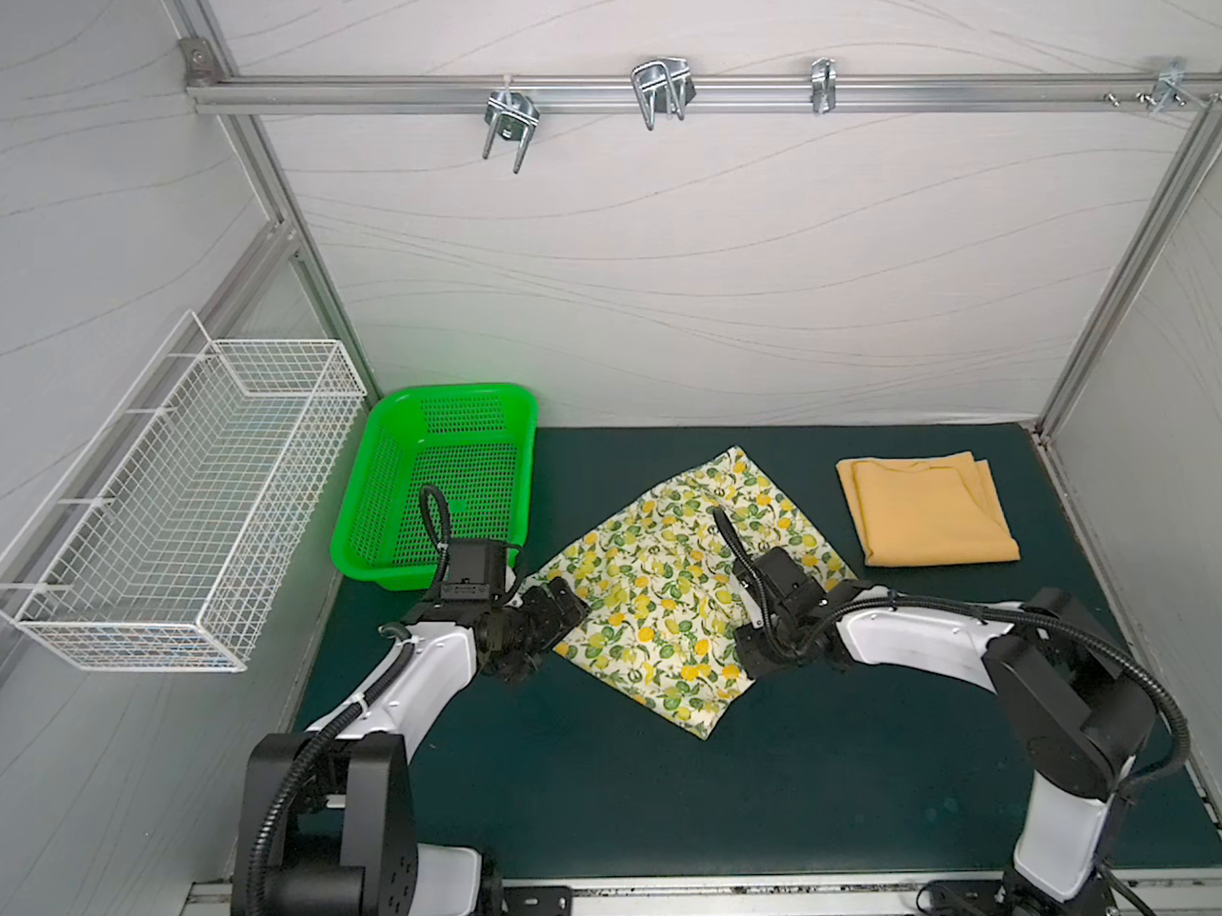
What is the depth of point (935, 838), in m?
0.829
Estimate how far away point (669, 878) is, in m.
0.789
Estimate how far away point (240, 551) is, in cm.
59.9
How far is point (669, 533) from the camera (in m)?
1.069
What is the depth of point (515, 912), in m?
0.754
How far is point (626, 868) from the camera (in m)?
0.799
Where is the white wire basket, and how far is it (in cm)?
(160, 545), 69.0 cm
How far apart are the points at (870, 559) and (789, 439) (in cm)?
29.7
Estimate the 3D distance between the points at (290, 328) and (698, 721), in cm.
78.4
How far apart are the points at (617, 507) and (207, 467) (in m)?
0.553
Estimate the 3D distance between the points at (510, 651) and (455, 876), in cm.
22.4
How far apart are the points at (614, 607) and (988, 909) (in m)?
0.570
